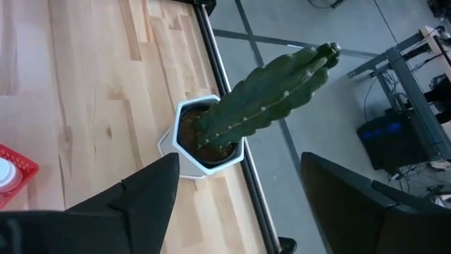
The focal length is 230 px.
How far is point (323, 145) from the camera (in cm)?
222.3
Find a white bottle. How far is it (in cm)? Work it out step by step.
Position in the image: (11, 179)
Endpoints: (11, 162), (11, 190)
Span in the image = 190 - 162 = 28 px
True span ~ 3.8 cm
Distance from the camera = focal length * true span / span in the image = 230 * 3.8 / 28 = 31.2 cm
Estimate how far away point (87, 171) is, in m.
0.402
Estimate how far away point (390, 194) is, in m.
0.066
